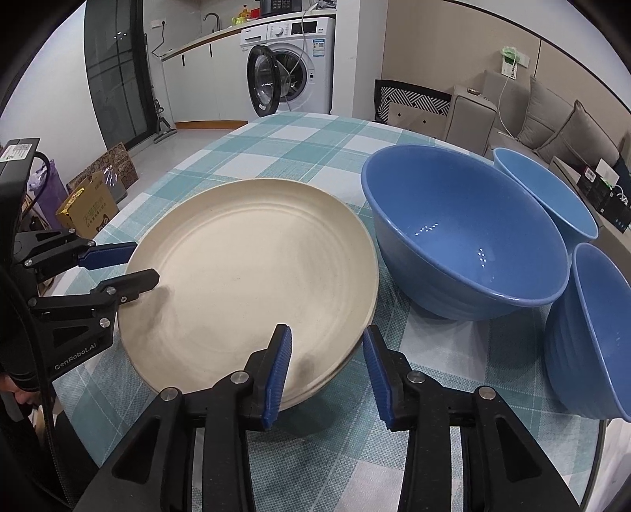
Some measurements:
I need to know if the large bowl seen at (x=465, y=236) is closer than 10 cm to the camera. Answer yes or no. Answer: no
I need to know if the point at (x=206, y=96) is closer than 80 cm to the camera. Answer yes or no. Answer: no
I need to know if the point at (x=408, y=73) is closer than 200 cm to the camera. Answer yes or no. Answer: yes
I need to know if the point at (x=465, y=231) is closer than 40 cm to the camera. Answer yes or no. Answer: yes
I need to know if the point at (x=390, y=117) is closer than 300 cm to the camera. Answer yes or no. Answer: yes
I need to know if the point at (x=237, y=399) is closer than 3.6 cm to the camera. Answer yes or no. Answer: no
